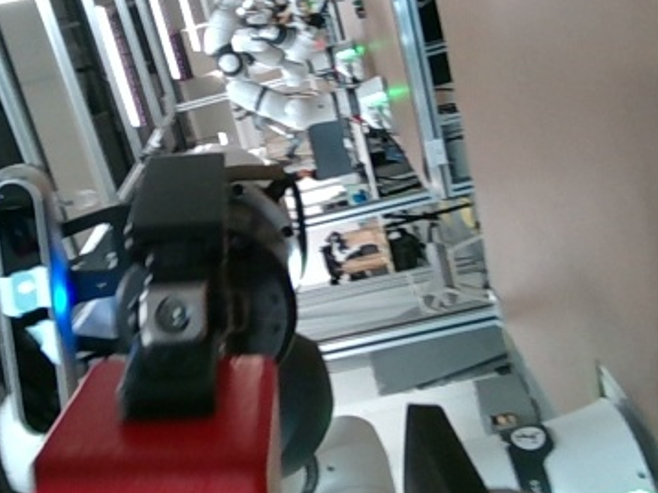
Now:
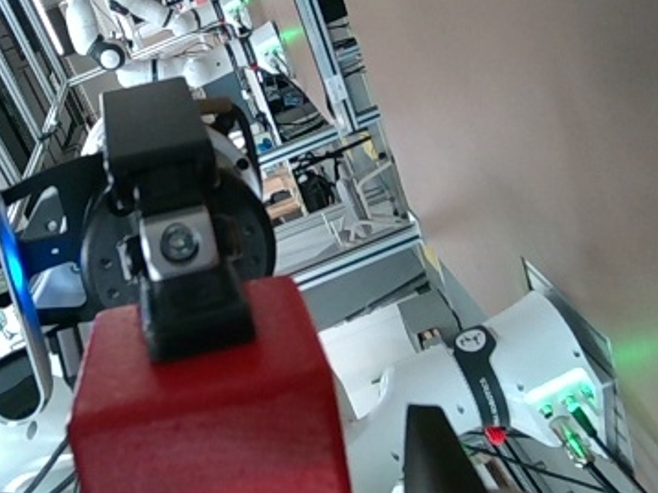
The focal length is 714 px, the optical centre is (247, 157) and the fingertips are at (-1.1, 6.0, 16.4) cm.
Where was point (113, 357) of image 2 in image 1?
[88, 408]
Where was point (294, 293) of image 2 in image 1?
[268, 376]
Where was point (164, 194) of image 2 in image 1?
[173, 265]
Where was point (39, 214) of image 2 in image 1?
[99, 245]
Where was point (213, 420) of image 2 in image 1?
[159, 485]
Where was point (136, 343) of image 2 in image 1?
[112, 399]
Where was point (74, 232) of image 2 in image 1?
[119, 271]
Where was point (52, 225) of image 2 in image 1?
[109, 257]
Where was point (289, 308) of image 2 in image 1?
[255, 392]
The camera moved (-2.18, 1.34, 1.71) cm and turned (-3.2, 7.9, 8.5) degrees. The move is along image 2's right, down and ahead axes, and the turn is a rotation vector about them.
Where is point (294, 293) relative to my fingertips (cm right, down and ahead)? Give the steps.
In image 1: (268, 376)
Lens distortion: small
Without the rotation = (268, 376) rotated by (3.2, -7.9, -8.5) degrees = (199, 335)
Parallax in x = 199 - 294 = -95 px
Pixels from centre = 199 - 247 = -48 px
Depth = (focal length · move right - pixels from centre · move ahead) / parallax = (714 · (-2.18) - (-48) · 1.71) / (-95) = (-1556.52 - (-82.08)) / (-95) = -1474.44 / (-95) = 15.5 cm
Right of the camera = (x - centre x) · depth / focal length = (294 - 247) · 15.5 / 714 = 1.0 cm
Down from the camera = (y - centre y) · depth / focal length = (293 - 157) · 15.5 / 714 = 3.0 cm
From the fingertips = (right, down, depth) - fingertips = (1.0, 3.0, 15.5) - (-1.1, 6.0, 16.4) = (2.1, -3.0, -0.9) cm
Between the fingers? no
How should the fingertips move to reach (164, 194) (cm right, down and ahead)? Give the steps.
In image 1: (173, 265)
Lens distortion: small
Without the rotation = (173, 265) rotated by (3.2, -7.9, -8.5) degrees = (87, 244)
Parallax in x = 87 - 164 = -77 px
Pixels from centre = 87 - 247 = -160 px
Depth = (focal length · move right - pixels from centre · move ahead) / parallax = (714 · (-2.18) - (-160) · 1.71) / (-77) = (-1556.52 - (-273.6)) / (-77) = -1282.92 / (-77) = 16.7 cm
Right of the camera = (x - centre x) · depth / focal length = (164 - 247) · 16.7 / 714 = -1.9 cm
Down from the camera = (y - centre y) · depth / focal length = (194 - 157) · 16.7 / 714 = 0.9 cm
From the fingertips = (right, down, depth) - fingertips = (-1.9, 0.9, 16.7) - (-1.1, 6.0, 16.4) = (-0.8, -5.1, 0.3) cm
Between the fingers? no
